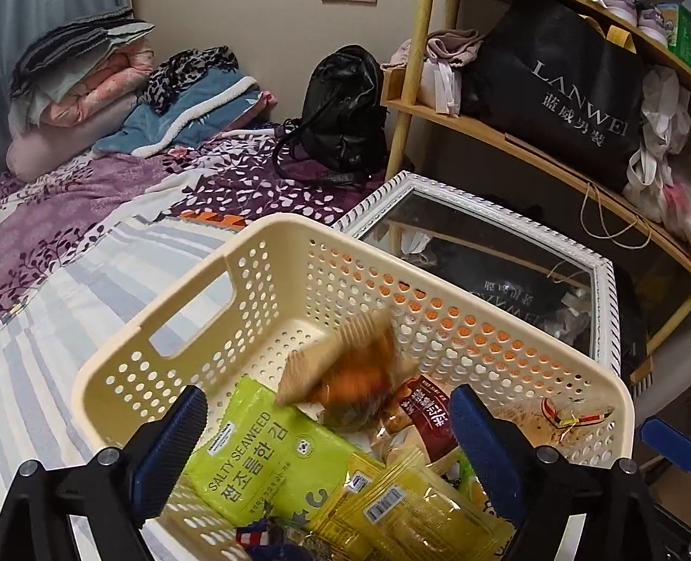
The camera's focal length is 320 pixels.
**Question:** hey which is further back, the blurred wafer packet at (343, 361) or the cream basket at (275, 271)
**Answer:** the cream basket

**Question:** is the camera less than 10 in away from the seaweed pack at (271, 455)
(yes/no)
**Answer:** yes

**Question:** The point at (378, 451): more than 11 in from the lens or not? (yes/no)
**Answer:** no

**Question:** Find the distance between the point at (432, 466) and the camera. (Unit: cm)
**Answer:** 14.6 cm

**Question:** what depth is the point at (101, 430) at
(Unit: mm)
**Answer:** 112 mm

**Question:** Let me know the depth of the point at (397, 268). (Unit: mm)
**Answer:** 201 mm

